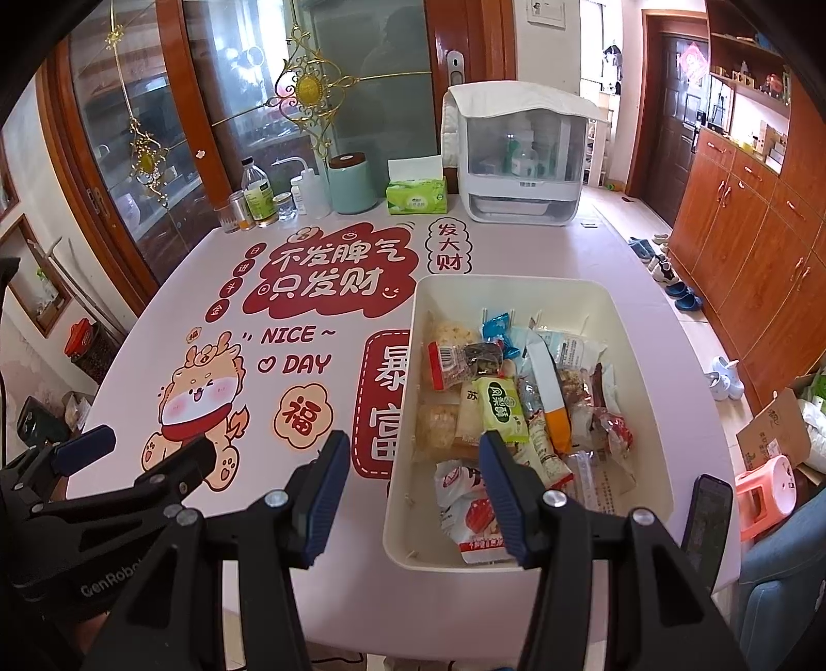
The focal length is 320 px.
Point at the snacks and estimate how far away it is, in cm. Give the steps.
Position in the image: (517, 413)
Edge pixels: (490, 376), (510, 446)
Size in pixels = √((510 − 490)² + (446 − 376)²) = 73 px
True size ≈ 7.0 cm
Depth = focal length × true size ÷ size in pixels = 320 × 7.0 ÷ 73 = 30.7 cm
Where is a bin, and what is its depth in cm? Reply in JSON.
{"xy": [593, 322], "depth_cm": 36.1}
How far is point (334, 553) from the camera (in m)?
0.265
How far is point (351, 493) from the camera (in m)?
0.305
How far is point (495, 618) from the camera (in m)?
0.211
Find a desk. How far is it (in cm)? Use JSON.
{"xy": [362, 568], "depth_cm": 25.5}
